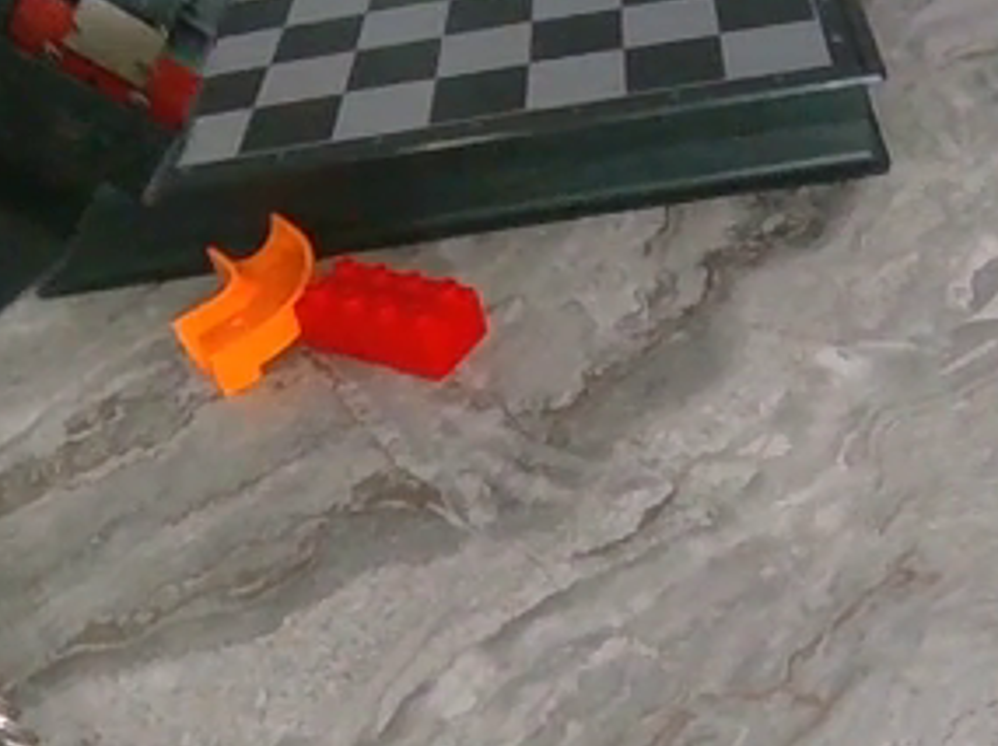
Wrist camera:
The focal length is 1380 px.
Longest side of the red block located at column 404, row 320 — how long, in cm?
6.8 centimeters
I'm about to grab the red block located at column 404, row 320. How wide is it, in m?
0.033 meters
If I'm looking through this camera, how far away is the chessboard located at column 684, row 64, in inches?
21.6 inches
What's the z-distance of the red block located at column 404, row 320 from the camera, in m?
0.486 meters
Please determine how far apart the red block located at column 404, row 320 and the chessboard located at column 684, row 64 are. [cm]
16.2 centimeters
